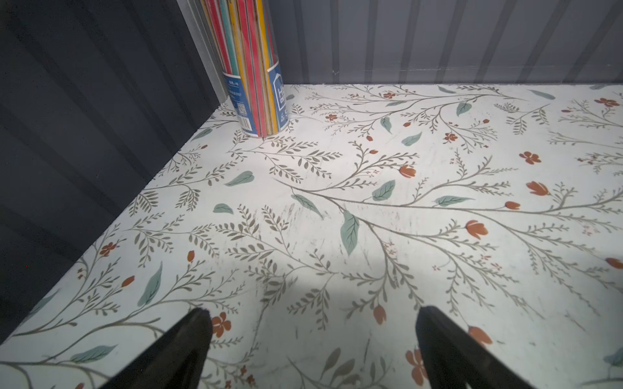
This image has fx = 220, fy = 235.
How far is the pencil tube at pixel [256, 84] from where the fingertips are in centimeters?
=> About 22.5 cm straight-line.
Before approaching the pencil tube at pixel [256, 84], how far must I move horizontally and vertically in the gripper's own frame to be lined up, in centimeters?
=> Move the gripper 5.9 cm to the left and 8.0 cm up.
